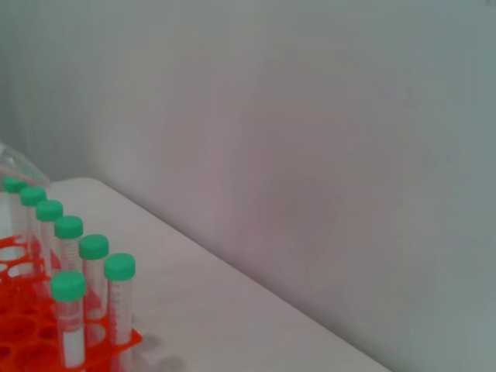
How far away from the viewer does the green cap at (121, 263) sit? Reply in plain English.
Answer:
The green cap at (121, 263) is at a depth of 41.9 centimeters.
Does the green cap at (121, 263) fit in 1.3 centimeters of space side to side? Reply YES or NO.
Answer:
NO
